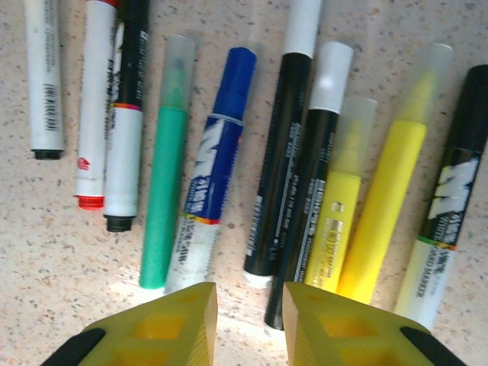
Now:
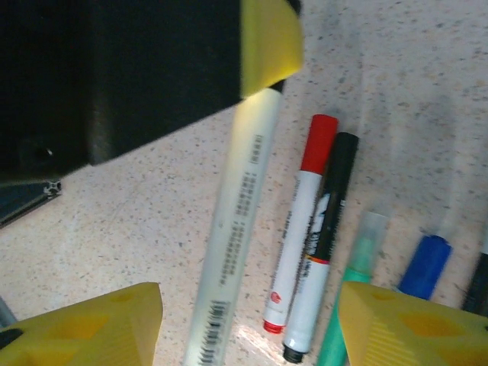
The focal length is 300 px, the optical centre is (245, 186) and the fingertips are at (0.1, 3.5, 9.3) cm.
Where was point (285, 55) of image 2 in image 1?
out of view
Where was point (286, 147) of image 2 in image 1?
out of view
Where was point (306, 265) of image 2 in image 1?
[112, 115]
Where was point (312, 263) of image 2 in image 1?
[117, 110]
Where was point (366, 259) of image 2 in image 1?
[177, 92]
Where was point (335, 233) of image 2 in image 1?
[140, 73]
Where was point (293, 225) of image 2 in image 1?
[89, 73]
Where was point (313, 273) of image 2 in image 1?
[120, 121]
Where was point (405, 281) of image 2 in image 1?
[216, 102]
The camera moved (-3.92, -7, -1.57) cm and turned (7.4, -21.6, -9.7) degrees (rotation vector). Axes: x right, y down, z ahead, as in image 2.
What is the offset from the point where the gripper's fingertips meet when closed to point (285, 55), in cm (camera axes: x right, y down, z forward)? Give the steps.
In image 1: out of view, so can't triangulate
Estimated depth ≈ 8.4 cm
Right of the camera = (x − centre x) × depth / focal length = (285 − 245) × 8.4 / 300 = 1.1 cm
Down from the camera = (y − centre y) × depth / focal length = (55 − 186) × 8.4 / 300 = -3.7 cm
From the fingertips = (right, down, depth) − fingertips = (1.1, -3.7, 8.4) − (0.1, 3.5, 9.3) = (1.0, -7.2, -0.9) cm
Would closing now pinch that exact spot? no
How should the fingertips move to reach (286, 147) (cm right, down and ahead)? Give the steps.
In image 1: out of view, so can't triangulate
Estimated depth ≈ 21.8 cm
Right of the camera = (x − centre x) × depth / focal length = (286 − 245) × 21.8 / 300 = 3.0 cm
Down from the camera = (y − centre y) × depth / focal length = (147 − 186) × 21.8 / 300 = -2.8 cm
From the fingertips = (right, down, depth) − fingertips = (3.0, -2.8, 21.8) − (0.1, 3.5, 9.3) = (2.9, -6.3, 12.5) cm
Would closing now pinch that exact spot? no
